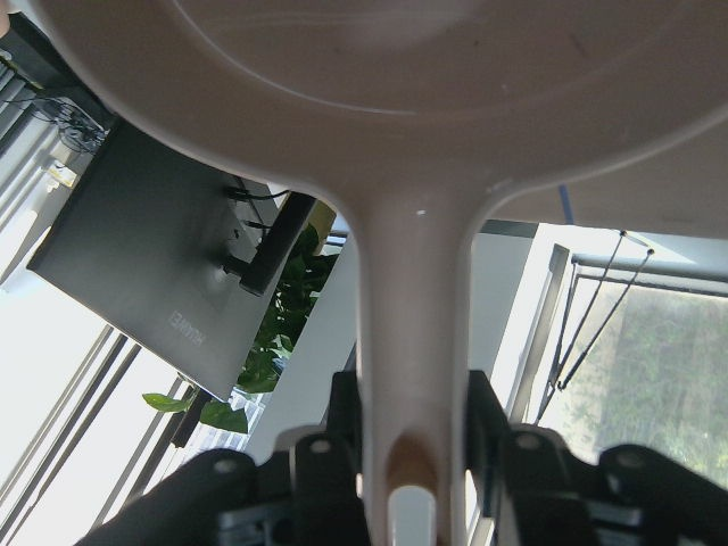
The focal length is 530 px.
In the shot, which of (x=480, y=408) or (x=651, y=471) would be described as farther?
(x=480, y=408)

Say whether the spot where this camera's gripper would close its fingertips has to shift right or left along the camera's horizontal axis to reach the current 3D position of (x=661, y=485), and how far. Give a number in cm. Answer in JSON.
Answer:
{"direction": "right", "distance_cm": 4.0}

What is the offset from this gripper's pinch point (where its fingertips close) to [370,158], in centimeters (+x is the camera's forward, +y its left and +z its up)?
(0.2, 1.2, 7.3)

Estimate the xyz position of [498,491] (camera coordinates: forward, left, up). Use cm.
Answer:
(10.8, -2.5, -4.5)

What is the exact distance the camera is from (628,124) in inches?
5.83

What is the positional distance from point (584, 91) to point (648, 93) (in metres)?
0.022

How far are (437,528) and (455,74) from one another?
0.458 ft

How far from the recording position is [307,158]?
0.531ft

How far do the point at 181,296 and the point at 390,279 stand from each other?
78.1cm

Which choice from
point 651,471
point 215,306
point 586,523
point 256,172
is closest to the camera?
point 586,523

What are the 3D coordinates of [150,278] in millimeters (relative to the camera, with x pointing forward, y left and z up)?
(786, 329, -11)

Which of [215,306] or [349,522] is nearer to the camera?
[349,522]

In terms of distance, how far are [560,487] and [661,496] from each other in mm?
22

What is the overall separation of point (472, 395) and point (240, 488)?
6.3cm

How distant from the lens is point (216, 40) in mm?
182

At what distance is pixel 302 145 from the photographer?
16.7 cm

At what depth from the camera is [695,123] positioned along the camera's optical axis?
133 mm

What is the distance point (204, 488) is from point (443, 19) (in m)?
0.157

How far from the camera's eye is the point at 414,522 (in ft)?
0.449

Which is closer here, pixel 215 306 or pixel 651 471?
pixel 651 471

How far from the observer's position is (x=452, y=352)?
0.457 ft

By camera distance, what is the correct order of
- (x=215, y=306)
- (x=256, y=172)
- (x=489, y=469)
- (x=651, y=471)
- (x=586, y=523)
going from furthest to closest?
1. (x=215, y=306)
2. (x=256, y=172)
3. (x=489, y=469)
4. (x=651, y=471)
5. (x=586, y=523)

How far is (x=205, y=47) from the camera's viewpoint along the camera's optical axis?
0.181 metres

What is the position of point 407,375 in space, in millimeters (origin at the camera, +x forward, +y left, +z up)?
(138, -9, -27)

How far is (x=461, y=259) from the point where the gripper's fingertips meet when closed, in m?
0.047

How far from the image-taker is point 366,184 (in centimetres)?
15.0

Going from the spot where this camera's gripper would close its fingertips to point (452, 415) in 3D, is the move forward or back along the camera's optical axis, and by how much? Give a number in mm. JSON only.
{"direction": "back", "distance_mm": 20}
